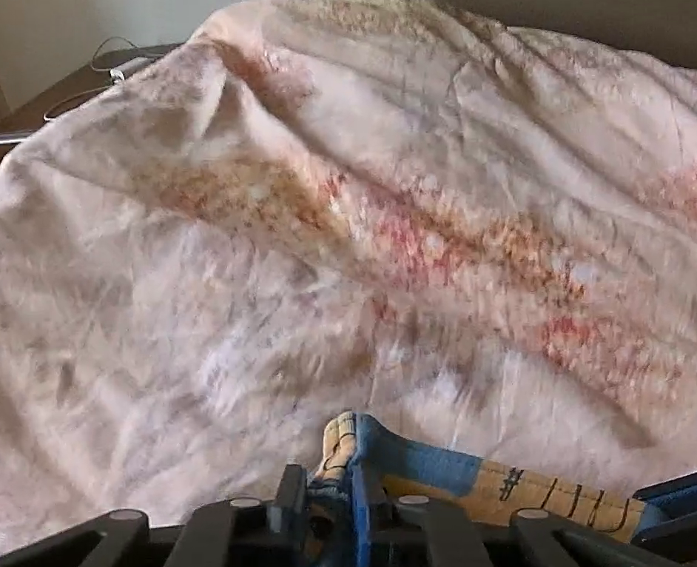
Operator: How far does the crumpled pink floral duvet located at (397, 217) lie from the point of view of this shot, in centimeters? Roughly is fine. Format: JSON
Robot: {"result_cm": 29}
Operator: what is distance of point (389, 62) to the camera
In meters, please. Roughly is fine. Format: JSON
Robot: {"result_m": 0.43}
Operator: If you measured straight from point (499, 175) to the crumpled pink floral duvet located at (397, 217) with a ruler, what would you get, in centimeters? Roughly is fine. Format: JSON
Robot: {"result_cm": 8}
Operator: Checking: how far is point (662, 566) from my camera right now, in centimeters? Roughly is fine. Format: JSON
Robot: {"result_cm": 6}
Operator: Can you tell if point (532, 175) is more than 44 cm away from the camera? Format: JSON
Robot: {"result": false}
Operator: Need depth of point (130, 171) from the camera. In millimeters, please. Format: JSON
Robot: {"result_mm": 316}
